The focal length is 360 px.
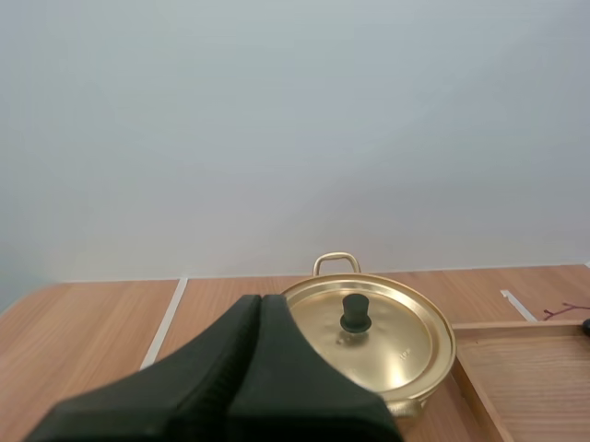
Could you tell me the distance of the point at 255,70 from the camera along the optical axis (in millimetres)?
416

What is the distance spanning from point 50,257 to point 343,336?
1.462ft

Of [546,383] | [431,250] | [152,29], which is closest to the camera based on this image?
[546,383]

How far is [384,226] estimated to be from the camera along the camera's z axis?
51.0 cm

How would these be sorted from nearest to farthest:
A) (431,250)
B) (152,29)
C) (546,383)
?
(546,383)
(152,29)
(431,250)

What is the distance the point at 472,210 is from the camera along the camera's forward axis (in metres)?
0.504

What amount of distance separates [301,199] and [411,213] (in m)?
0.156

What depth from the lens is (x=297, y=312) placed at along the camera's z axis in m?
0.347

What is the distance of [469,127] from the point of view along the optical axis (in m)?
0.455

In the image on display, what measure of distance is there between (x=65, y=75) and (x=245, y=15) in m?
0.218

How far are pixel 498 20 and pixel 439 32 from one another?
68 mm

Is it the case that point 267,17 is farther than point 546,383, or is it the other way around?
point 267,17

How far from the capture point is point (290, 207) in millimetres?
492

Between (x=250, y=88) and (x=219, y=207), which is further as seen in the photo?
(x=219, y=207)

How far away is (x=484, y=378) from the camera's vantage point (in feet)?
1.132

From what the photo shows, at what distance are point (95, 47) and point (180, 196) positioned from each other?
194 mm

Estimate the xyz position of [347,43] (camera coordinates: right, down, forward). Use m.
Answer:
(0.052, -0.202, 0.408)

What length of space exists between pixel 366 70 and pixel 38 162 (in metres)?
0.424

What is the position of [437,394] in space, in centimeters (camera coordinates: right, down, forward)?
(13.0, 16.7, 33.9)

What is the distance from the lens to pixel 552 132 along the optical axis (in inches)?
18.18

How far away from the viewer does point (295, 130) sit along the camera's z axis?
448 millimetres

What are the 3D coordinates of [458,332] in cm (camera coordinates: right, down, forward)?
(17.2, 12.4, 39.0)

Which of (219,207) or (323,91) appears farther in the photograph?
(219,207)
